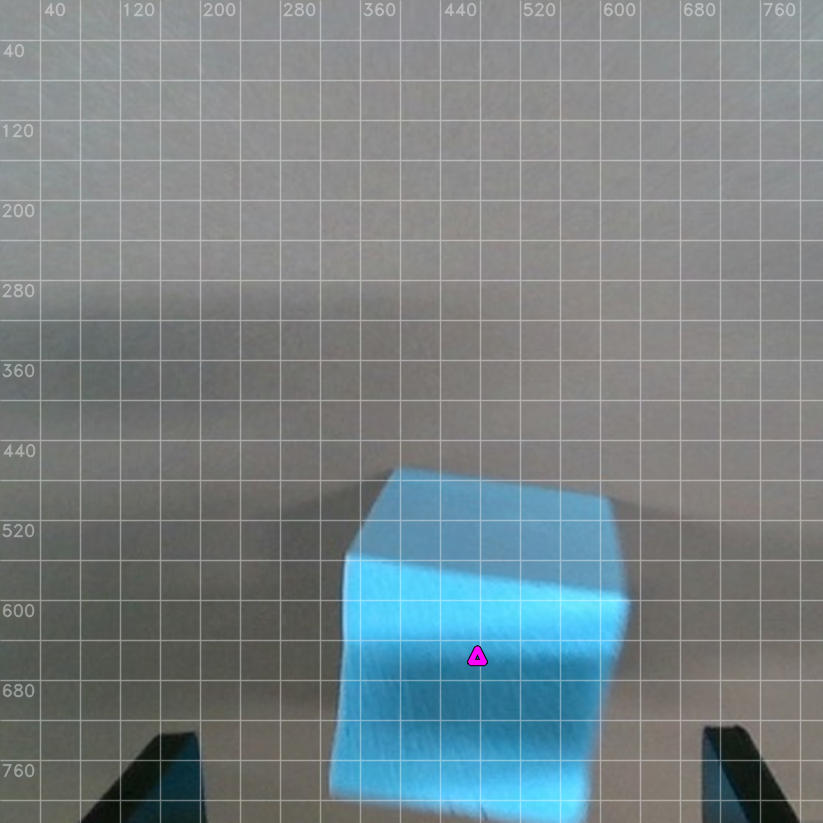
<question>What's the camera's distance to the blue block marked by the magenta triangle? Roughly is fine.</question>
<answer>around 17 cm</answer>
